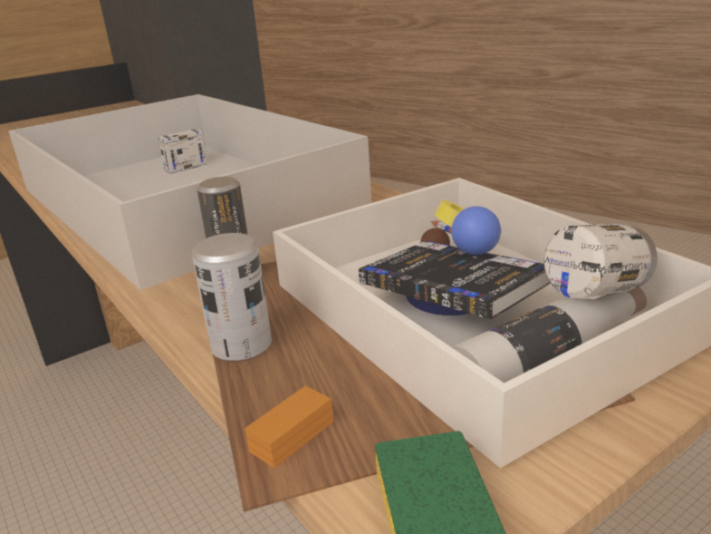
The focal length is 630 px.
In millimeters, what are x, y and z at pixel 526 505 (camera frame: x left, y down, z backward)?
(-128, 178, -471)

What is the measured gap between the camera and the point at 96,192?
2.778 ft

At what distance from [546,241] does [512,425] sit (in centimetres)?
36.0

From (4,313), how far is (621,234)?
2585 mm

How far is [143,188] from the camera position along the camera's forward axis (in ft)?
3.98

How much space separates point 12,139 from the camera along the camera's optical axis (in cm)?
120.6

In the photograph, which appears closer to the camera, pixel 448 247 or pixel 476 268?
pixel 476 268

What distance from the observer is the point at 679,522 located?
4.701 ft

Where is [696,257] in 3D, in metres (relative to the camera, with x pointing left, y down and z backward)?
(-1.403, -0.037, -2.589)

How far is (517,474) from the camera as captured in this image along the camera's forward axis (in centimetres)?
49.9

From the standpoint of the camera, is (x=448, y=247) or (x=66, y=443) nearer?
(x=448, y=247)

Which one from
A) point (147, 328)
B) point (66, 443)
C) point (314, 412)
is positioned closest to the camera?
point (314, 412)

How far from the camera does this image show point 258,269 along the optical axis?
63.8cm

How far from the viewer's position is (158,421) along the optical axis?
187.8cm

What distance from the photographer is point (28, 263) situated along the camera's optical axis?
80.32 inches

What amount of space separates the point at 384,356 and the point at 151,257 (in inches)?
14.81

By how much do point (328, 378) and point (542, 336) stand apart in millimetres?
210

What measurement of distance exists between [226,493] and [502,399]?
130.1 centimetres

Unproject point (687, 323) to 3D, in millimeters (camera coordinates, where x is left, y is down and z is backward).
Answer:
(-311, 52, -588)

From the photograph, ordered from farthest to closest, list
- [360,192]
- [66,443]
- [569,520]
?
1. [66,443]
2. [360,192]
3. [569,520]

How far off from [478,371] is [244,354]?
0.872ft

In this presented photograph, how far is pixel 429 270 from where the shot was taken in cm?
69.7

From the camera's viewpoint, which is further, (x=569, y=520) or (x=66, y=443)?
(x=66, y=443)
